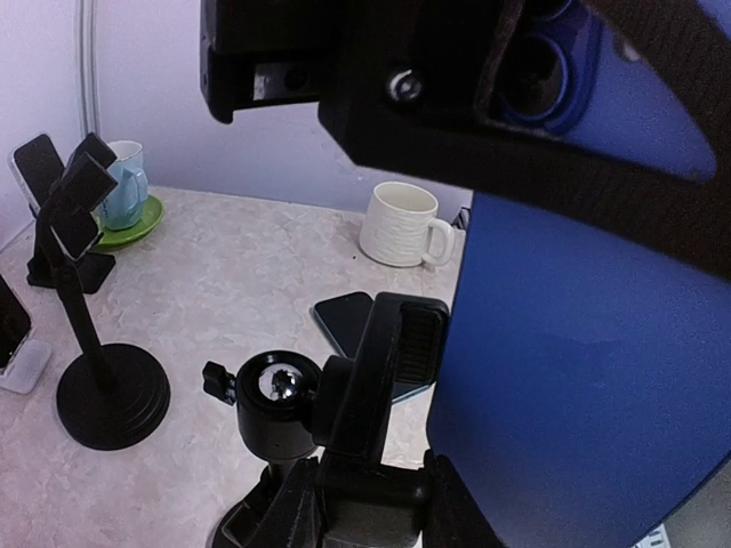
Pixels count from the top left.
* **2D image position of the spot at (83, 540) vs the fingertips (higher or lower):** Lower.
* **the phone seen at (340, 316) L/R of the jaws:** Left.
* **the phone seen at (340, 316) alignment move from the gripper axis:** Left 0.028 metres; down 0.148 metres.
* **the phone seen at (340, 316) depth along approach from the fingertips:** 0.314 metres.
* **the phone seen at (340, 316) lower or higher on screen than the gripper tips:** Higher.
